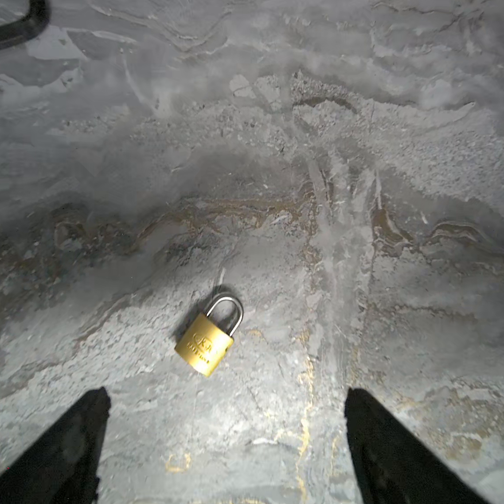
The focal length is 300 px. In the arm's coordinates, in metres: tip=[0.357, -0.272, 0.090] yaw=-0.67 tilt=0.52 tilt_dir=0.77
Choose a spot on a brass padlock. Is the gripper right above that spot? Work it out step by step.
Brass padlock: pixel (205, 343)
Spot straight below the gripper: (217, 348)
Gap right in the image ≈ -0.007 m
Gap up in the image ≈ 0.002 m
Image right, in the arm's axes = (cos(yaw), sin(yaw)) = (cos(-0.67), sin(-0.67)) = (0.784, -0.621)
Image up, in the arm's axes = (-sin(yaw), cos(yaw)) = (0.621, 0.784)
Move = gap right · image right + gap up · image up = -0.007 · (0.784, -0.621) + 0.002 · (0.621, 0.784) = (-0.004, 0.006) m
Target = tip + move = (0.357, -0.272) + (-0.004, 0.006) = (0.353, -0.266) m
Length of the move = √((-0.004)² + 0.006²) = 0.007 m
Lined up (within 0.02 m)? 0.007 < 0.02, so yes
